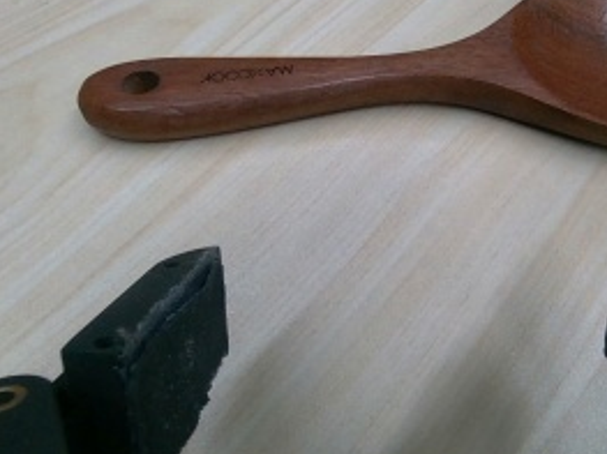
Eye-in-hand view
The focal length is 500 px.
Which one is more in the foreground, the surface at x=49, y=19 or the surface at x=331, y=148?
(1) the surface at x=49, y=19
(2) the surface at x=331, y=148
Answer: (2)
Looking at this photo, what's the depth of the spoon near x=439, y=72?
(1) 21 cm
(2) 14 cm
Answer: (2)
How far apart are the spoon near x=439, y=72 and the surface at x=331, y=148 in real space, point to point?
(1) 2 cm
(2) 4 cm
(3) 7 cm
(4) 1 cm
Answer: (2)
Looking at this photo, would you say the surface at x=571, y=319 is nearer to the camera than the surface at x=195, y=330?
(1) Yes
(2) No
Answer: (2)
Camera-to-surface at x=460, y=326 range?
(1) 12 cm
(2) 3 cm
(3) 6 cm
Answer: (1)
